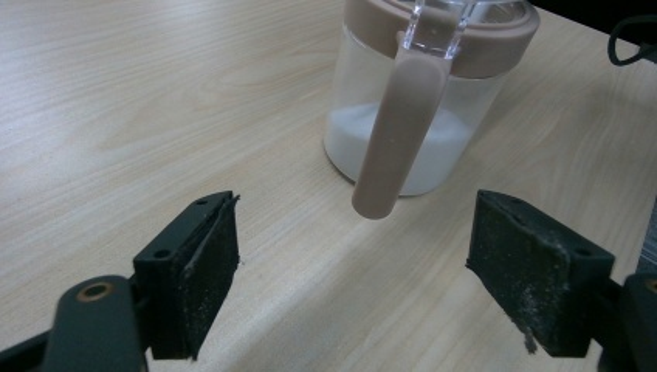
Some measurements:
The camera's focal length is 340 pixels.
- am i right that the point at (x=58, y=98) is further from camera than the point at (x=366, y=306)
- Yes
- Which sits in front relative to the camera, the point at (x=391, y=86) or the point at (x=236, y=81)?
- The point at (x=391, y=86)
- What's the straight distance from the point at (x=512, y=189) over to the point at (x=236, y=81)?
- Approx. 0.195 meters
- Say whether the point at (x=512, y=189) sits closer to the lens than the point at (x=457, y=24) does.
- No
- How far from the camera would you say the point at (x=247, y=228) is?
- Approx. 0.160 meters
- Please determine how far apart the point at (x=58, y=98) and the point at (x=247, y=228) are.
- Approx. 0.149 meters
